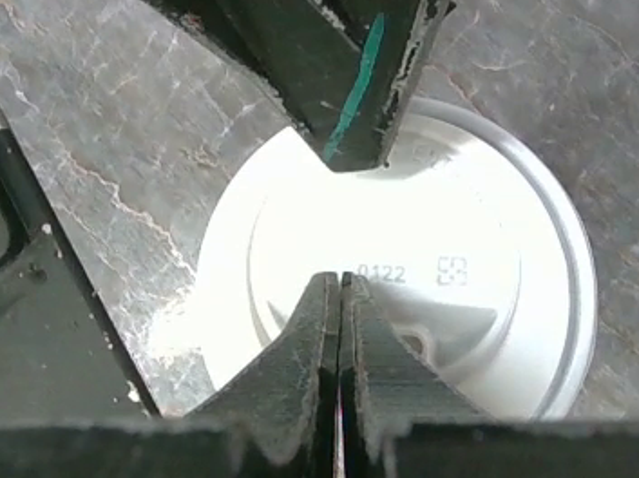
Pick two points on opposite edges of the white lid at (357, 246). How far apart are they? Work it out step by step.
Actual span ≈ 8.1 cm
Edges: (209, 231), (592, 272)
Span in pixels = √((592 − 209)² + (272 − 231)²) = 385 px
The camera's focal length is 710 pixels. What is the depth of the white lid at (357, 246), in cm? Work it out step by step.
Depth = focal length × actual span / span in pixels = 710 × 8.1 / 385 = 14.9 cm
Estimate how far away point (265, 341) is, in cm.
14.8
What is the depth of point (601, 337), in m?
0.23
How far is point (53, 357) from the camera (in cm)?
27.2
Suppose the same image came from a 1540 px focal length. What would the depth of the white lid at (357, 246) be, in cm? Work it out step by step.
Depth = focal length × actual span / span in pixels = 1540 × 8.1 / 385 = 32.4 cm
